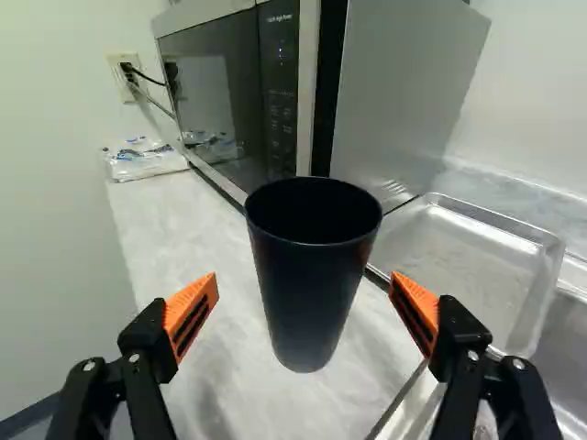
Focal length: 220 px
> Now determine: the pale worktop at (165,220) or the black cup at (310,284), which is farther from the camera?
(A) the black cup (B) the pale worktop
B
> Please determine how far apart the black cup at (310,284) and the pale worktop at (165,220) are.
(A) 39.5 centimeters (B) 20.6 centimeters (C) 75.9 centimeters (D) 10.7 centimeters
A
> Find the distance between the shallow metal tray at (534,236) and the camera.
(A) 38.0 centimeters (B) 16.3 centimeters (C) 24.9 centimeters (D) 10.7 centimeters
A
> How far into the scene is the surface at (174,236), counting from the camera?
(A) 8.8 centimeters (B) 37.7 centimeters (C) 18.2 centimeters
B
> Say whether the surface at (483,71) is located less than 25 centimeters from the camera that shot this.
(A) Yes (B) No
B
> depth from camera for the surface at (457,397)
(A) 17.1 centimeters (B) 4.4 centimeters (C) 8.7 centimeters
C
> Could you work out the distance between the surface at (457,397) and the surface at (102,323)?
(A) 56.0 centimeters (B) 13.3 centimeters (C) 27.3 centimeters (D) 115.1 centimeters
D
